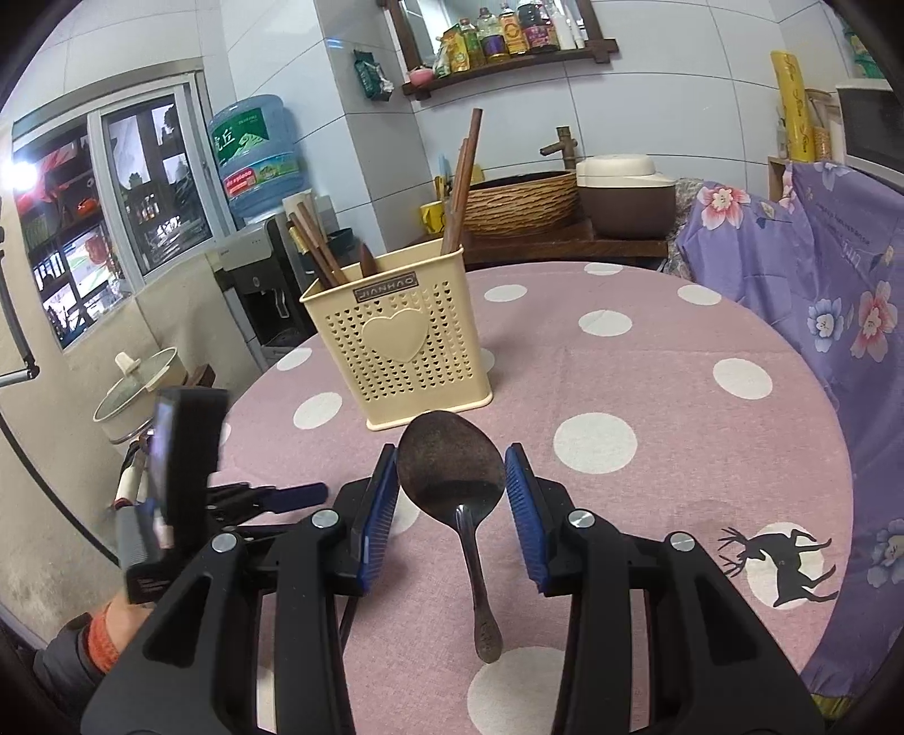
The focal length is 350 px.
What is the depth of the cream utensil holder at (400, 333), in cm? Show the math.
True size ≈ 13.1 cm
Edges: (330, 353), (473, 319)
Size in the image = √((473 - 330)² + (353 - 319)²) = 147 px
Distance = focal length · true size / size in the image = 350 · 13.1 / 147 = 31.2 cm
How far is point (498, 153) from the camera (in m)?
1.07
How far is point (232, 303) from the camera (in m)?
1.03
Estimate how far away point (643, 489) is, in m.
0.21
